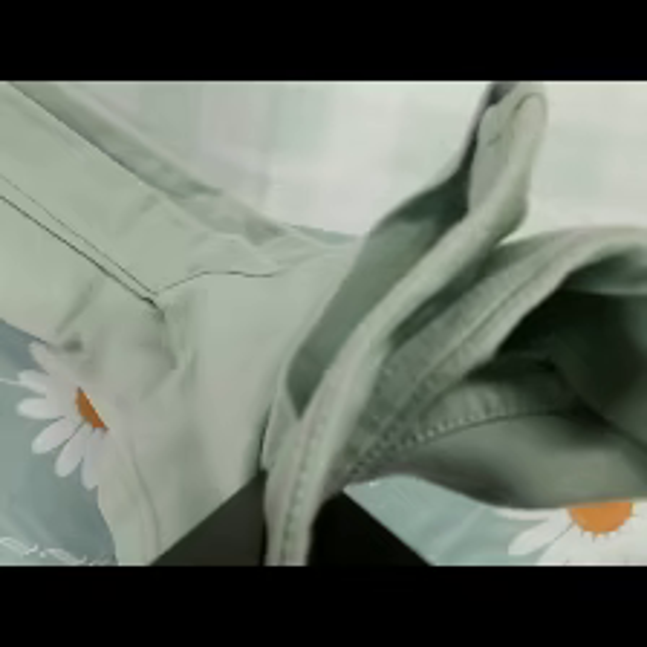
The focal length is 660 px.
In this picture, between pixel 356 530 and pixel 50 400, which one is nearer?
pixel 356 530

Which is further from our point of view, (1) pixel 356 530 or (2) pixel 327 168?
(2) pixel 327 168

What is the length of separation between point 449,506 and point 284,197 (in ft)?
0.73

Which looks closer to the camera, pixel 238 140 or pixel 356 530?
pixel 356 530

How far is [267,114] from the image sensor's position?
0.41 metres

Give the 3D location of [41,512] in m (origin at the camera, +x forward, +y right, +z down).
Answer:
(0.456, -0.164, 0.105)

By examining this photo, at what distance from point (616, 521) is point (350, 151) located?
28.2 centimetres

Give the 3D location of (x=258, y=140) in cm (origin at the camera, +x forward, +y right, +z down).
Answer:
(41.3, -1.4, -13.7)

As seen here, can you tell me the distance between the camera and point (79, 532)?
45.3cm

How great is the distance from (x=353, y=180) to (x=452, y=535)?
9.26 inches

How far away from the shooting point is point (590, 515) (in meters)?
0.41

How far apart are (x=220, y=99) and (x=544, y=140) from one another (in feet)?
0.65

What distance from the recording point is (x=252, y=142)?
1.357 feet

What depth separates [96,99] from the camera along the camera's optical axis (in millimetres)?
418

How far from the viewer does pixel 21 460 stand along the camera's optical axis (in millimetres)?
453

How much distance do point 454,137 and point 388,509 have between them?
237 mm

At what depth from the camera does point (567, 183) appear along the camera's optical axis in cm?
39.4

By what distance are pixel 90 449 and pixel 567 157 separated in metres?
0.35

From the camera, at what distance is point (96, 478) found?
17.62 inches

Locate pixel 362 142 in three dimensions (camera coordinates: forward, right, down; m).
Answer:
(0.405, 0.050, -0.133)

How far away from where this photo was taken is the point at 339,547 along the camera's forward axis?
141 millimetres
